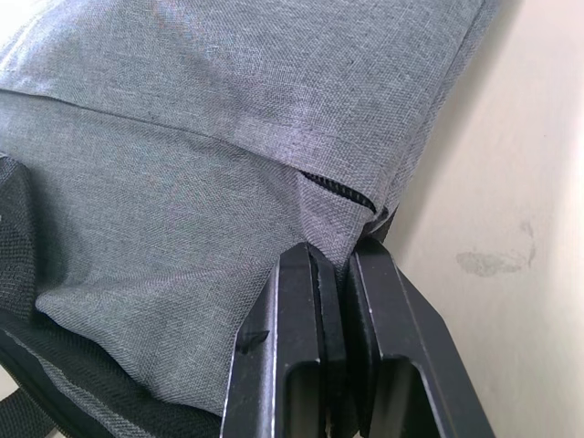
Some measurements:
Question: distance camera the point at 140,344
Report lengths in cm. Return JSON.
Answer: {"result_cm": 9.3}

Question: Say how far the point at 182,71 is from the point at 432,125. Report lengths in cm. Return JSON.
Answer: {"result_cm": 7.9}

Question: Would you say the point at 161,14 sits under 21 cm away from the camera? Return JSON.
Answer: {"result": true}

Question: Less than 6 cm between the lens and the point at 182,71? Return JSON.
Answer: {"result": false}

